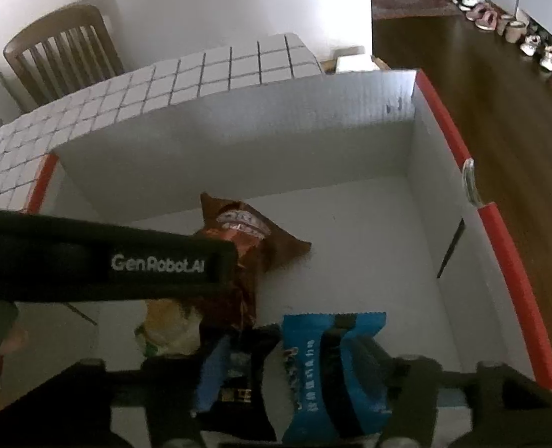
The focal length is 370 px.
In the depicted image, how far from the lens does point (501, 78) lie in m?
1.509

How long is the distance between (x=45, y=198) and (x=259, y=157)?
16.3 cm

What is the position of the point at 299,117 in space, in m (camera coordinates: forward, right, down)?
(0.252, 0.016, -0.074)

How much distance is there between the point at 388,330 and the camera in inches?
9.19

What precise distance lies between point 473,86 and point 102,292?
6.005 ft

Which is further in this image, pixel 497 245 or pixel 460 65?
pixel 460 65

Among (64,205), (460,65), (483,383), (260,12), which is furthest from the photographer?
(460,65)

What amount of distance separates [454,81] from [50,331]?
1806 mm

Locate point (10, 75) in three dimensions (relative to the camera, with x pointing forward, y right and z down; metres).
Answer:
(1.001, -0.948, -0.552)

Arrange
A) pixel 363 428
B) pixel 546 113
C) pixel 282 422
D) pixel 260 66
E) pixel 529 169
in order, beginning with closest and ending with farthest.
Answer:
pixel 363 428 → pixel 282 422 → pixel 260 66 → pixel 529 169 → pixel 546 113

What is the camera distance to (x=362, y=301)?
249mm

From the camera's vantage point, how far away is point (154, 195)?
0.301 meters

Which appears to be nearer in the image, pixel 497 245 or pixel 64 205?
pixel 497 245

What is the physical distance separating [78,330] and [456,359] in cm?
26.7

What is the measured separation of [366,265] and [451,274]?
0.066 meters

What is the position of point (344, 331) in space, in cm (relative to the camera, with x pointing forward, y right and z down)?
(20.6, 3.9, 6.2)

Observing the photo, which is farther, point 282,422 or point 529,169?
point 529,169

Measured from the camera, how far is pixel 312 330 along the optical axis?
0.217 meters

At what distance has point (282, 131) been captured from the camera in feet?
0.855

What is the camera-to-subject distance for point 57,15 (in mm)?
854

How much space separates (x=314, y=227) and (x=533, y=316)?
18.5 cm

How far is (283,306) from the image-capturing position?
256 millimetres

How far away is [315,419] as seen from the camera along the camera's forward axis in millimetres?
180
